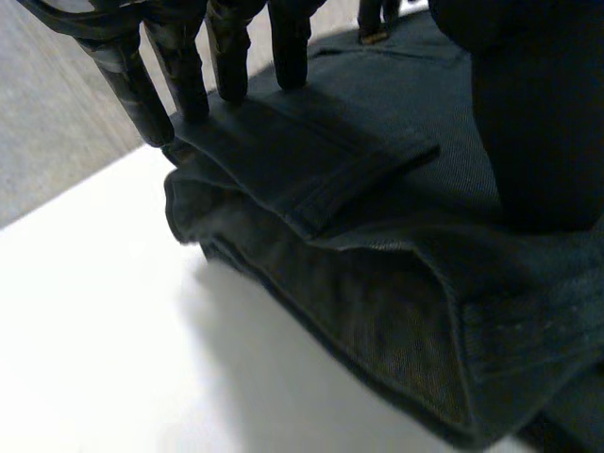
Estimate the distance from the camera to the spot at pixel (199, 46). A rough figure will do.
roughly 625 mm
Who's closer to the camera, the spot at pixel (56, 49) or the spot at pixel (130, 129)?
the spot at pixel (56, 49)
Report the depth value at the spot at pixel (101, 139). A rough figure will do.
roughly 575 mm
